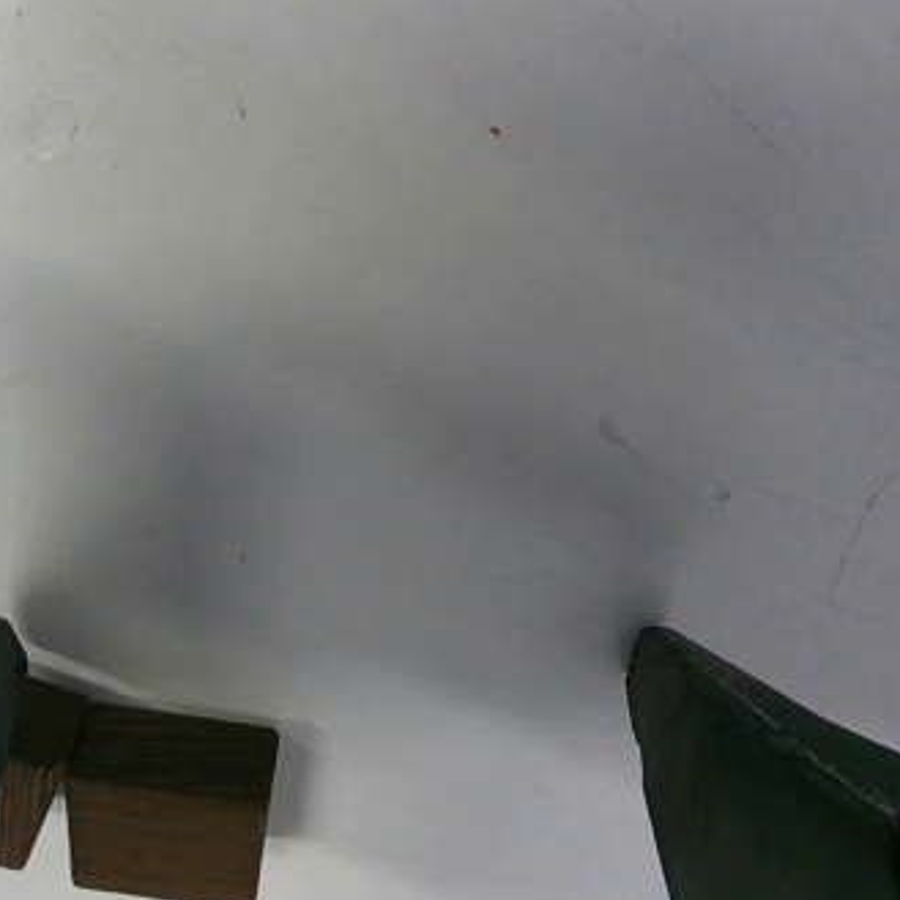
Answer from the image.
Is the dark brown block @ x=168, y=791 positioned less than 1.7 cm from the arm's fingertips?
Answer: No
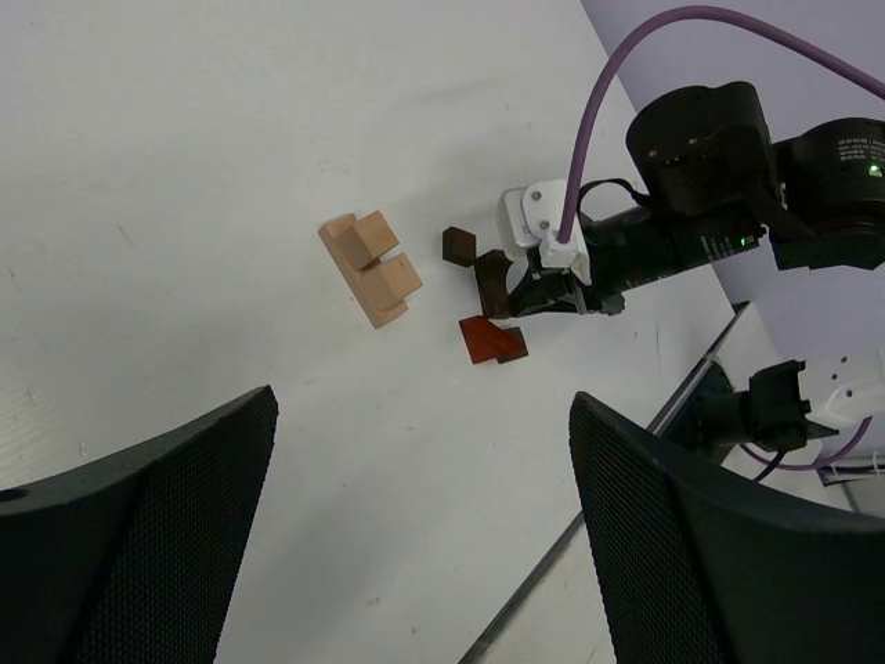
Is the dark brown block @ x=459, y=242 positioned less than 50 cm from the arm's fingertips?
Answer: Yes
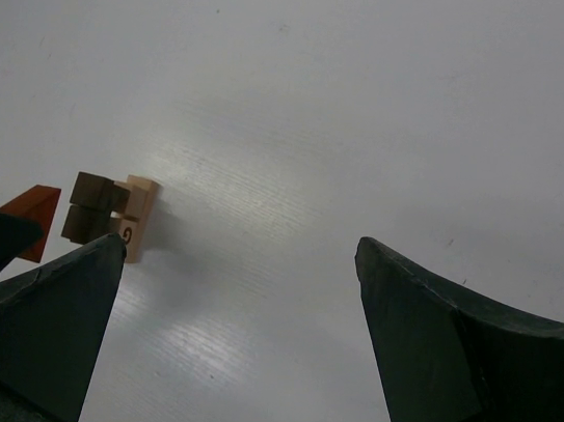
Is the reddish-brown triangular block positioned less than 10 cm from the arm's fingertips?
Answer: No
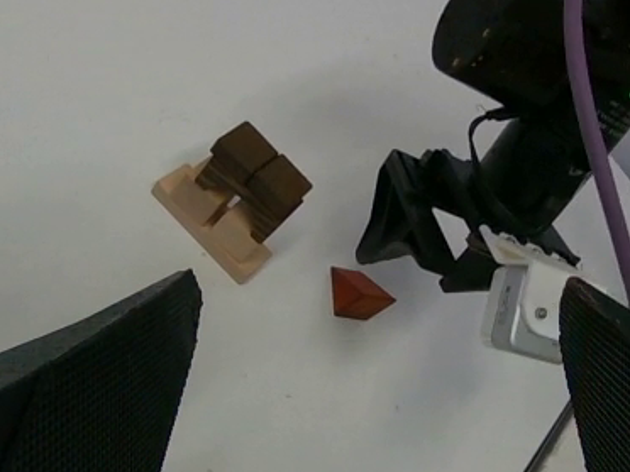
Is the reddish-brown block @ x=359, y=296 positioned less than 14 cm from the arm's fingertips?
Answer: No
